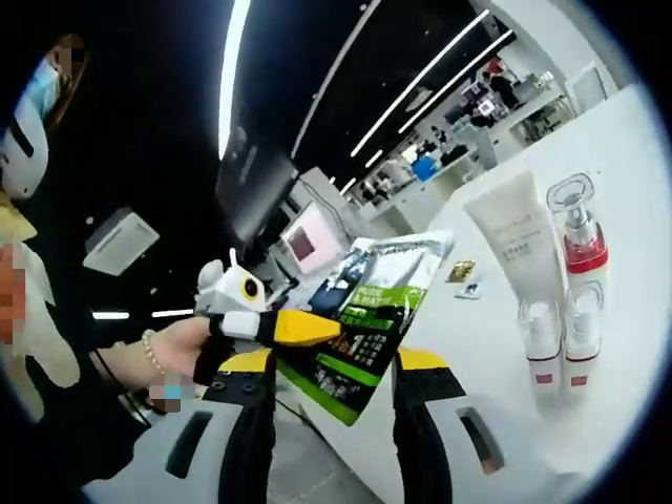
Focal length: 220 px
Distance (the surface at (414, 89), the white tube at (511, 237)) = 555 cm
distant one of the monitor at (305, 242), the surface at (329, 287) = the monitor at (305, 242)
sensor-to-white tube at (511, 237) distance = 12 cm
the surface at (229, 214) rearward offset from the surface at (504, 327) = 81 cm
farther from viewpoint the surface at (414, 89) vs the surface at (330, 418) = the surface at (414, 89)
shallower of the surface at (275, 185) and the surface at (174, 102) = the surface at (275, 185)
